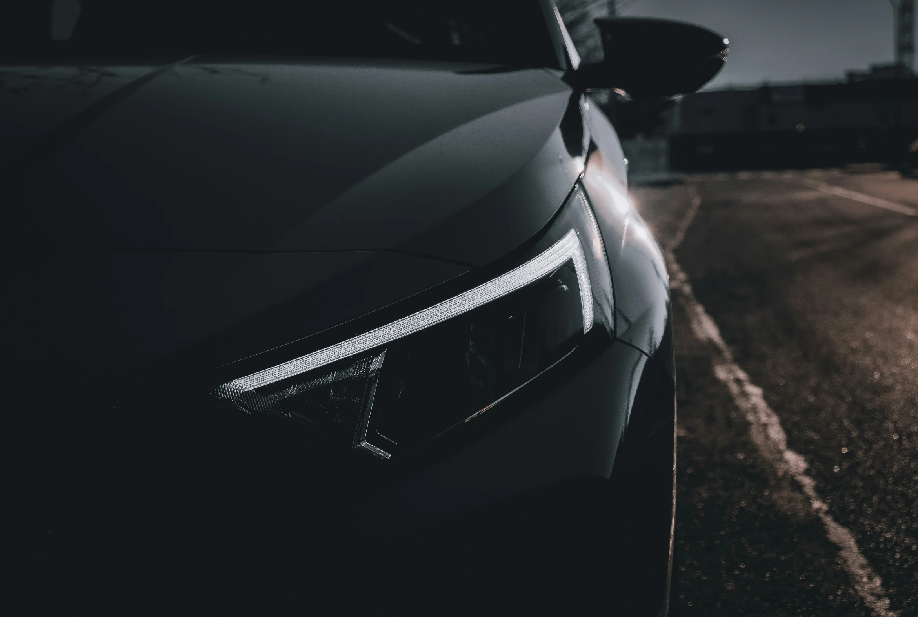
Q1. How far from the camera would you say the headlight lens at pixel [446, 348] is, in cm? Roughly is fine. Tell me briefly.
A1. The headlight lens at pixel [446, 348] appears at a camera distance of 153 centimeters.

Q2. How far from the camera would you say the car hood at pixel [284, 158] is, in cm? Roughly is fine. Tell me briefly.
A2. The car hood at pixel [284, 158] appears at a camera distance of 174 centimeters.

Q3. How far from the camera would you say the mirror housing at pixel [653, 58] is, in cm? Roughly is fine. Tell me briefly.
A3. The mirror housing at pixel [653, 58] appears at a camera distance of 252 centimeters.

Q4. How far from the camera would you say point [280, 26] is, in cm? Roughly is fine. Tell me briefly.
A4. Point [280, 26] appears at a camera distance of 256 centimeters.

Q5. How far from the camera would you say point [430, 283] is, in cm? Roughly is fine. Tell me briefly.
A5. Point [430, 283] appears at a camera distance of 153 centimeters.

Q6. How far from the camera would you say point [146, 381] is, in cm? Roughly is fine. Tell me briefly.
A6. Point [146, 381] appears at a camera distance of 141 centimeters.

